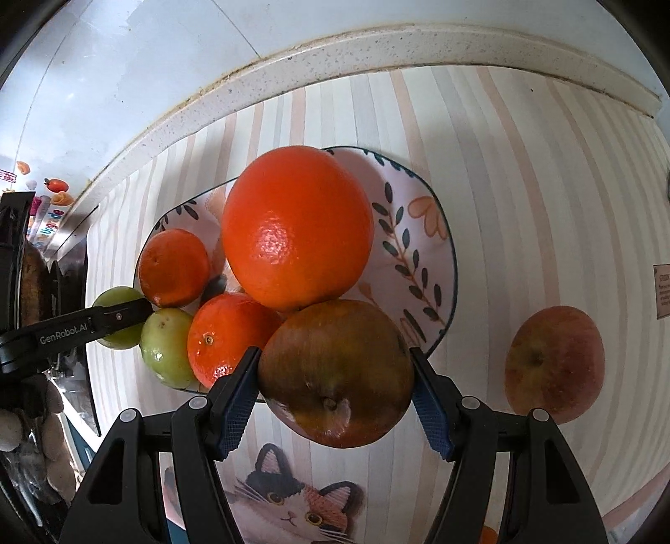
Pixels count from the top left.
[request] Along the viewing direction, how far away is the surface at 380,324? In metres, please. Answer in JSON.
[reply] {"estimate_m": 0.088}
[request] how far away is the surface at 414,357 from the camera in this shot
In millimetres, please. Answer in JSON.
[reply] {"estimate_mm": 98}
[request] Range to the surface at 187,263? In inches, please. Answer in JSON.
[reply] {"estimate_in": 6.2}
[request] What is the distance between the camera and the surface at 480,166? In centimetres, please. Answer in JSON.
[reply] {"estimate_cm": 14.4}
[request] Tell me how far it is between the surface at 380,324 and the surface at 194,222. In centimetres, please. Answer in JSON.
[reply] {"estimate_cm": 17.9}
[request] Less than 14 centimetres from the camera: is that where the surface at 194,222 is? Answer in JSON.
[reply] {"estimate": false}
